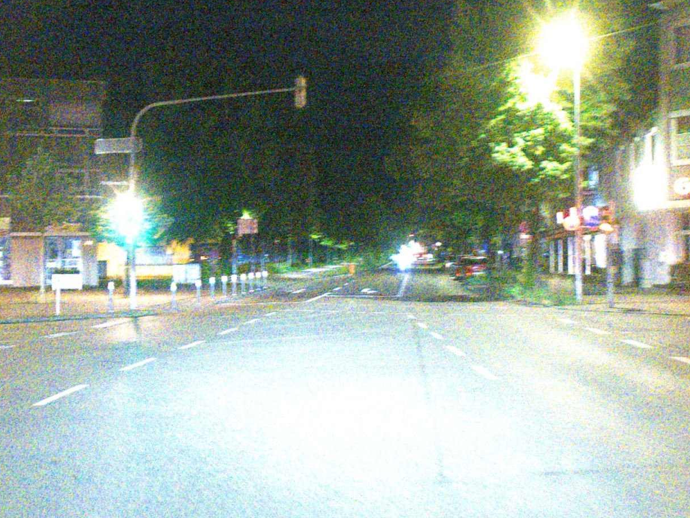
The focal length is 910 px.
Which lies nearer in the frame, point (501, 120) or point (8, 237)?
point (501, 120)

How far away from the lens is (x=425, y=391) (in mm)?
10796

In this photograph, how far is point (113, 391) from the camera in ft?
34.0

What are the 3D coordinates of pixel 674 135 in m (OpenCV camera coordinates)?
(11.79, -4.23, 33.16)

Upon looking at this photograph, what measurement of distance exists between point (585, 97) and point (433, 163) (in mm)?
7186

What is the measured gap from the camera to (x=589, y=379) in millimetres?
12095

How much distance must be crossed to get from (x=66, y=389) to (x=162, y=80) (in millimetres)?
47251

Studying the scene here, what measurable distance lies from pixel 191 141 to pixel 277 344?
130ft

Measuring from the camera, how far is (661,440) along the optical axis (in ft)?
26.1

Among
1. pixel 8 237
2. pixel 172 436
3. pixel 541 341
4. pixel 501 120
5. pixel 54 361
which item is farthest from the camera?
pixel 8 237

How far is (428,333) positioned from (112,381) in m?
9.46

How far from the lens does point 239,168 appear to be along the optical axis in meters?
51.4

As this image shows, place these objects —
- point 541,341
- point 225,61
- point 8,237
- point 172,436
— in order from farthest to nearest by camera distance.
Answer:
1. point 225,61
2. point 8,237
3. point 541,341
4. point 172,436

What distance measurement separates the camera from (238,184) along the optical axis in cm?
5565

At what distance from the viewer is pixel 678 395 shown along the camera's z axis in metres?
10.8

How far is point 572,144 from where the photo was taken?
107 ft

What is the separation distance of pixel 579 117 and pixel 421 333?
13518 mm

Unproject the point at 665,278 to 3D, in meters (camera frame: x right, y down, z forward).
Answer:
(13.69, 0.80, 39.66)

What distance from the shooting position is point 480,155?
3465 centimetres

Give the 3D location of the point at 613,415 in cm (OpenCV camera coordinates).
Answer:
(268, 150, 927)

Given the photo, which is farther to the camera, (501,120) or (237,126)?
(237,126)

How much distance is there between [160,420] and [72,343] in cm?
945

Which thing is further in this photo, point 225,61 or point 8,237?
point 225,61
